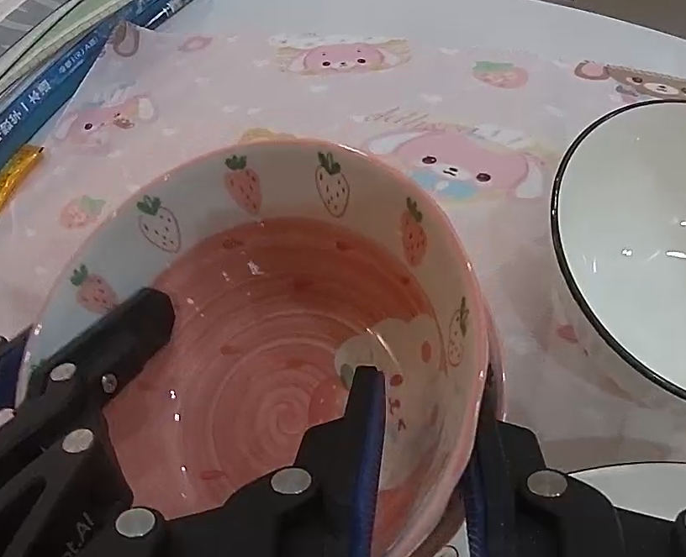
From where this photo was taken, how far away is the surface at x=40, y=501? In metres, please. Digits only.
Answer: 0.072
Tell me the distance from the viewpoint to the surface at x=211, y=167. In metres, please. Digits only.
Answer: 0.140
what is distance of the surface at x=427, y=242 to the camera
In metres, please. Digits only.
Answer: 0.115
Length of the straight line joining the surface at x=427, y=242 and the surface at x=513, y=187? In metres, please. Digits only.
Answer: 0.123
